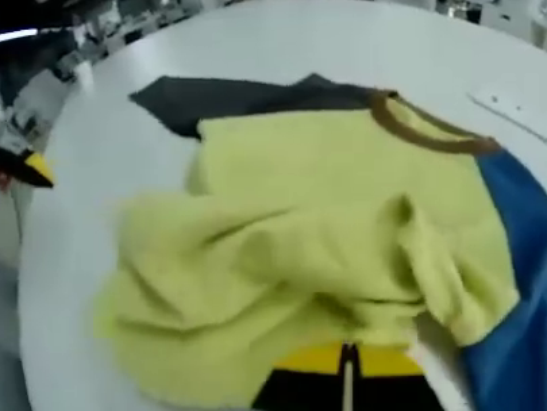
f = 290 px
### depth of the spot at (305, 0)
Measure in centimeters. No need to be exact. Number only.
103

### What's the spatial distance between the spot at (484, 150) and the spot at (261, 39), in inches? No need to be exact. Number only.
21

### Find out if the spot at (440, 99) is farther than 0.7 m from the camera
No

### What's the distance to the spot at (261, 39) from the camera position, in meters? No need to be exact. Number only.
0.56

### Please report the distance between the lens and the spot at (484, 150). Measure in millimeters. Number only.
195

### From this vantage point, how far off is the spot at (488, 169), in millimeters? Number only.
182

